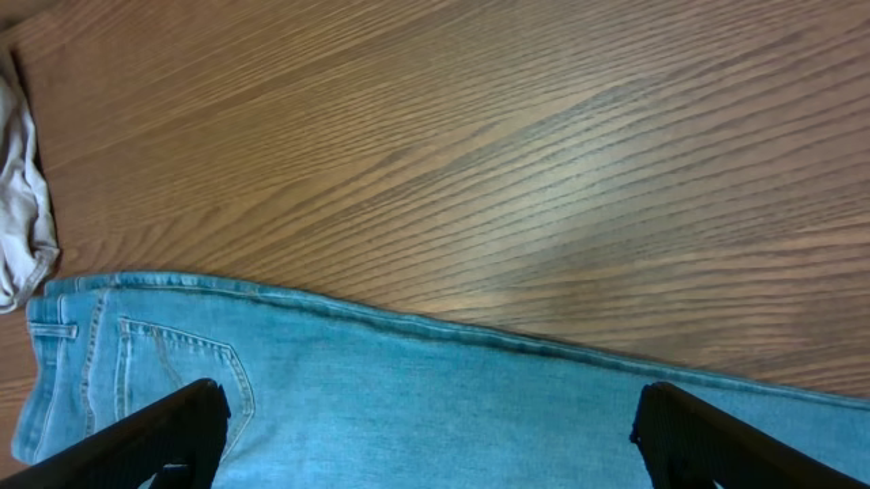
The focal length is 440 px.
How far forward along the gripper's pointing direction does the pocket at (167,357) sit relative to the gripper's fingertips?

Approx. 24.2 centimeters

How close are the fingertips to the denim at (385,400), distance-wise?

Approx. 27.2 centimeters

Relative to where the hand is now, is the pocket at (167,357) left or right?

Left

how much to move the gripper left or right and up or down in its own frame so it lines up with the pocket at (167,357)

Left by 23.9 centimeters, down by 18.7 centimeters

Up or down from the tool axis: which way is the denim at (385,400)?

Down

